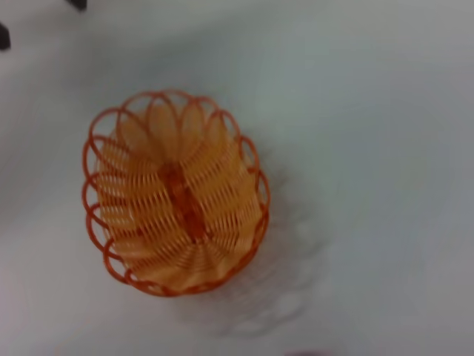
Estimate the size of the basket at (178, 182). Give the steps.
True span ≈ 15.2 cm
Edges: (84, 205), (266, 179)
Span in the image = √((266 − 84)² + (205 − 179)²) = 184 px
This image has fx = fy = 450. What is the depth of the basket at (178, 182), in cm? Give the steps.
Distance = focal length × true span ÷ span in the image = 450 × 15.2 ÷ 184 = 37.2 cm
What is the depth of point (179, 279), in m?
0.315
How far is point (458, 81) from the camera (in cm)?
37.3
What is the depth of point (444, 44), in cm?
39.5
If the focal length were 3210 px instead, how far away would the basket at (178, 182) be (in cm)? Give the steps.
Distance = focal length × true span ÷ span in the image = 3210 × 15.2 ÷ 184 = 265.2 cm
